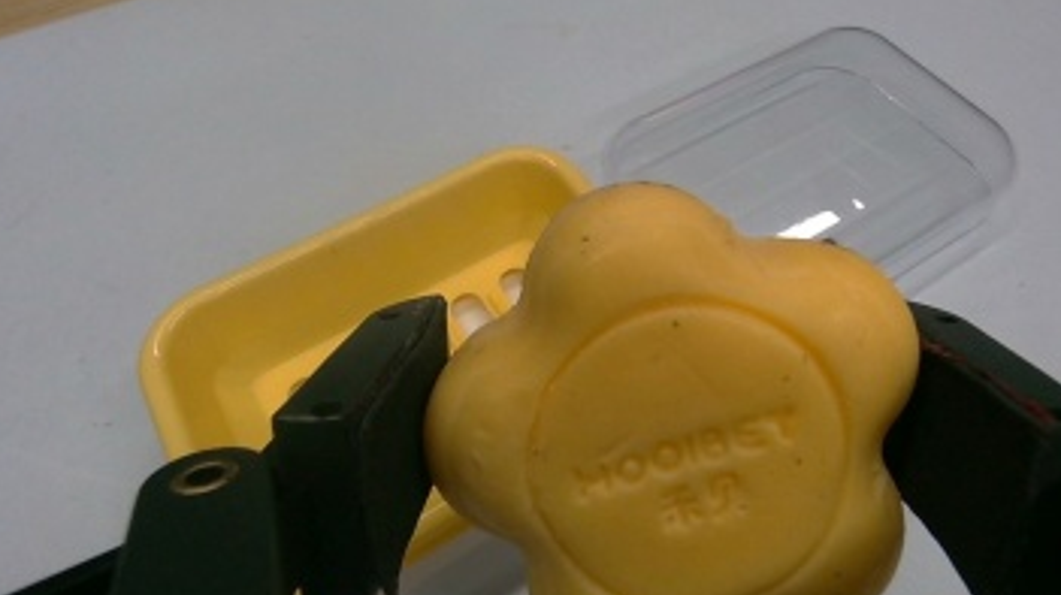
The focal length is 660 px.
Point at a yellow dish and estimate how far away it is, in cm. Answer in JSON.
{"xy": [243, 339], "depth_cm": 18.3}
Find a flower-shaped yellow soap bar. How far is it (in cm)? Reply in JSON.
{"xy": [666, 409], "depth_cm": 7.1}
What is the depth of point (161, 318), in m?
0.168
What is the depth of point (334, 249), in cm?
18.3
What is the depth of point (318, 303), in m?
0.190
